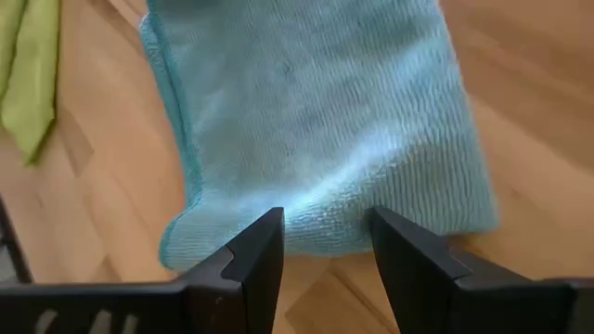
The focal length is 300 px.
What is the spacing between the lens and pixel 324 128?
0.140m

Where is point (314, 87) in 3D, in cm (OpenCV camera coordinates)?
(0.7, -3.8, 14.4)

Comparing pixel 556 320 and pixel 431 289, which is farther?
pixel 431 289

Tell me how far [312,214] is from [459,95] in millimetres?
72

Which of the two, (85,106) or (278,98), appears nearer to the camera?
(278,98)

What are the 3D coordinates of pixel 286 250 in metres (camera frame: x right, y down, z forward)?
(-0.006, 0.035, 0.127)

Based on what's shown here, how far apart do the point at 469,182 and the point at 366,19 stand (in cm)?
8.2

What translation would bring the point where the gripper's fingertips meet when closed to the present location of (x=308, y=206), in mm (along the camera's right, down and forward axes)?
(-7, -3, 15)

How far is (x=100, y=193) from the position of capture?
229 millimetres

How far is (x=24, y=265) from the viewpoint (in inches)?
10.67

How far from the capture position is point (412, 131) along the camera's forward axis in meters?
0.115

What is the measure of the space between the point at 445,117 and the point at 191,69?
5.52 inches

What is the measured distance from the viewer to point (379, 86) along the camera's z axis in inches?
5.07

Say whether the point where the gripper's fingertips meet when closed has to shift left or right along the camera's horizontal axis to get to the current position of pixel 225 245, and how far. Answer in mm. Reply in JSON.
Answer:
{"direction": "left", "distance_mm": 29}

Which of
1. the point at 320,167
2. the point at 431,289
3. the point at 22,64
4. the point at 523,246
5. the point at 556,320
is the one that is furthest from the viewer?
the point at 22,64

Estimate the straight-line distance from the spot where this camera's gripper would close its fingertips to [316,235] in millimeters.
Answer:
14

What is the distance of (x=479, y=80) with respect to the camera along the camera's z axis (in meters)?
0.119

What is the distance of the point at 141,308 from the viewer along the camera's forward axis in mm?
35

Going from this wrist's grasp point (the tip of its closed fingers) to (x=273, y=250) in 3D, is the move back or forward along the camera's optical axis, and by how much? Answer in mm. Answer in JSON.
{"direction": "back", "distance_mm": 28}

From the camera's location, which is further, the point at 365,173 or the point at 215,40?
the point at 215,40

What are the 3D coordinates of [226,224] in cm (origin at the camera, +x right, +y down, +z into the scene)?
(-3.7, 2.8, 15.0)

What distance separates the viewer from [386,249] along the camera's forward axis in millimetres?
90

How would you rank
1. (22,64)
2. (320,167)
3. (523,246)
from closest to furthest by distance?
(523,246)
(320,167)
(22,64)

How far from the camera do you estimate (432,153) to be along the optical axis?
0.111 meters

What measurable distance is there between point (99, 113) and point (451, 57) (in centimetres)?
25.3

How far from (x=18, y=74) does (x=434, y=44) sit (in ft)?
1.259

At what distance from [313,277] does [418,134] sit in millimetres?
81
